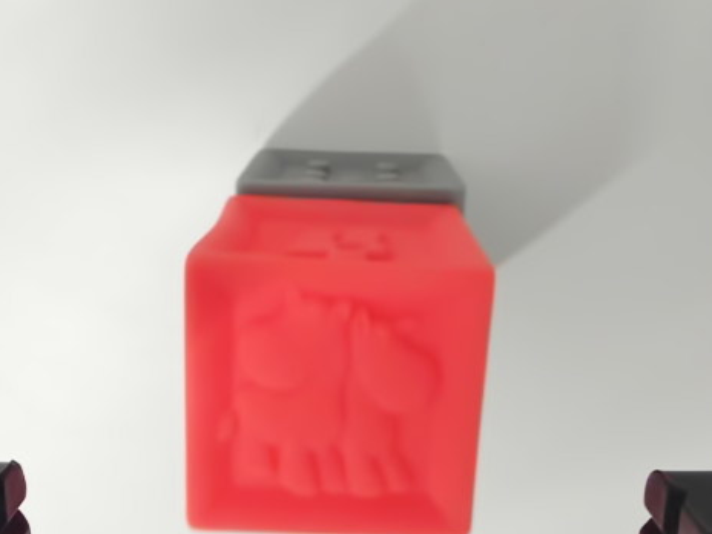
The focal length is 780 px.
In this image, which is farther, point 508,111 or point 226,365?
point 508,111

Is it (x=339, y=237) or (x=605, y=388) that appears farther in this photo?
(x=605, y=388)

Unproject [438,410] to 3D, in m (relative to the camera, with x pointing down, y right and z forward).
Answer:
(0.026, 0.015, 0.142)

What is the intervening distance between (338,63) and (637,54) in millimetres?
86

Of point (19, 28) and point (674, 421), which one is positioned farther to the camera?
point (674, 421)

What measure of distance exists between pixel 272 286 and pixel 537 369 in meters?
0.14

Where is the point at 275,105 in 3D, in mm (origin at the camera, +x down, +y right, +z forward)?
(-48, -24, 230)

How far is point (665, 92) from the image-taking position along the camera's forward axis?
0.23 meters

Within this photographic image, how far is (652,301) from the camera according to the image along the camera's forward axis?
0.25 m

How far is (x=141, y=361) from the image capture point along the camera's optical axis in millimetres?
251

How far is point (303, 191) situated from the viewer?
185 mm

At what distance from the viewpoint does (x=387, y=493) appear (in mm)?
147

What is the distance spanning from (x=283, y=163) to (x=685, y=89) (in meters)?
0.12

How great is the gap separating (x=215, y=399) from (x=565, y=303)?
0.461 feet

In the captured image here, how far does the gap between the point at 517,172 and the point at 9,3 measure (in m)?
0.15

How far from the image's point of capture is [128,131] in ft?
0.76

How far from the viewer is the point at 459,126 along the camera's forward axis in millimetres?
232

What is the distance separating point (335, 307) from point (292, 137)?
0.352ft

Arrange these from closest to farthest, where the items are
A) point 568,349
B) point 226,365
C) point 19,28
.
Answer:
point 226,365 < point 19,28 < point 568,349

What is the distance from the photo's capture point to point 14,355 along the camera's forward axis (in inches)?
9.86

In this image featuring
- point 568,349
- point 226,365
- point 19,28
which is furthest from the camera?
point 568,349

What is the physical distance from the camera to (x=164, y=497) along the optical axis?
10.41 inches

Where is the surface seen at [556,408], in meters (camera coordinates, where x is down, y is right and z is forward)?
(0.047, 0.066, 0.257)
